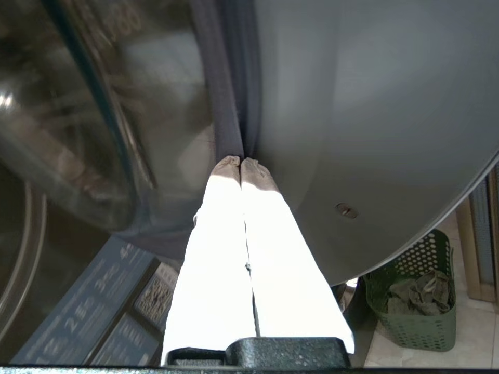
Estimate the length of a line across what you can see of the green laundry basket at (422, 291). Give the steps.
True span ≈ 34.3 cm
Edges: (366, 297), (454, 289)
Span in the image = sqrt((454 - 366)^2 + (297 - 289)^2) = 88 px
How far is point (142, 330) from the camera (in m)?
0.590
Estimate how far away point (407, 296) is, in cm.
138.9
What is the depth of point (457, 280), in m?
1.378
